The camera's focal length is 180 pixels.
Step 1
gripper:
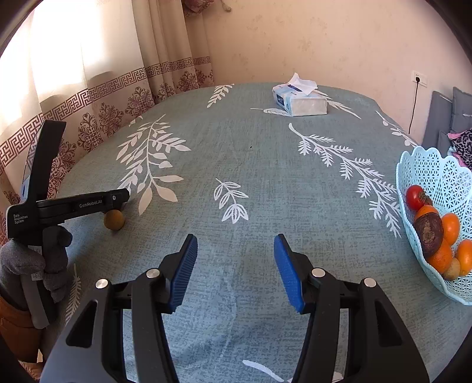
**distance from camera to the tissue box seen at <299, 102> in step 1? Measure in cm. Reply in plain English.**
The tissue box seen at <299, 102> in step 1 is at a depth of 32.4 centimetres.

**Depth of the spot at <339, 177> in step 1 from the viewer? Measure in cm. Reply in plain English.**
The photo places the spot at <339, 177> in step 1 at a depth of 20.4 centimetres.

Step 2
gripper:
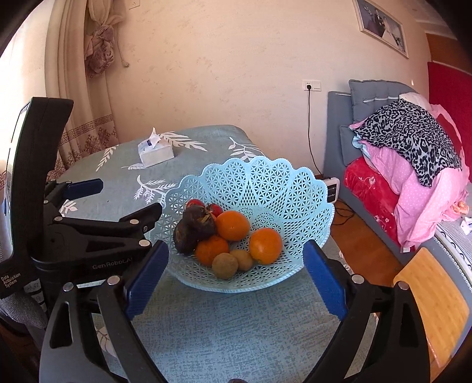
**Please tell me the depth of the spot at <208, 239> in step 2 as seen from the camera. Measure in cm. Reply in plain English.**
Measured from the camera, the spot at <208, 239> in step 2 is 19.2 centimetres away.

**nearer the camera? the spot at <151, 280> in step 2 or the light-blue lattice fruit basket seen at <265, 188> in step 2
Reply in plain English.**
Of the light-blue lattice fruit basket seen at <265, 188> in step 2 and the spot at <151, 280> in step 2, the one nearer the lens is the spot at <151, 280> in step 2.

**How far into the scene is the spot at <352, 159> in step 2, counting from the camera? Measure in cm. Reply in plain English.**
Looking through the camera, the spot at <352, 159> in step 2 is about 118.9 centimetres away.

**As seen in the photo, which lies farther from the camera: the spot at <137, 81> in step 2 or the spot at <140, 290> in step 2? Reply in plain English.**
Out of the spot at <137, 81> in step 2 and the spot at <140, 290> in step 2, the one further from the camera is the spot at <137, 81> in step 2.

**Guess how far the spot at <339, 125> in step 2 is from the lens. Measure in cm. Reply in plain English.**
The distance between the lens and the spot at <339, 125> in step 2 is 122.3 centimetres.

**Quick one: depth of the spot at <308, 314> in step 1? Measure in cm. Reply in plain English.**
The spot at <308, 314> in step 1 is at a depth of 10.1 centimetres.

